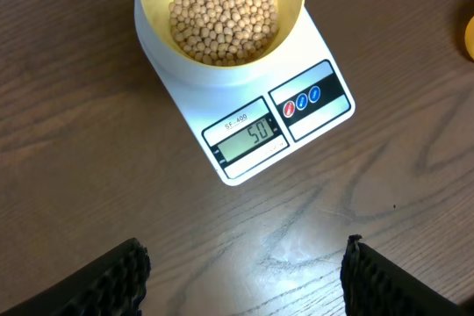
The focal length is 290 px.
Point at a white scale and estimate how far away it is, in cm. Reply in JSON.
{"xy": [258, 109], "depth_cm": 26.8}
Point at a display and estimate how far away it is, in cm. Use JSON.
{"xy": [256, 132], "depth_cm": 27.1}
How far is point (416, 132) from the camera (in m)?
0.303
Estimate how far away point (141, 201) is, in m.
0.281
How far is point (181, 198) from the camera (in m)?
0.284
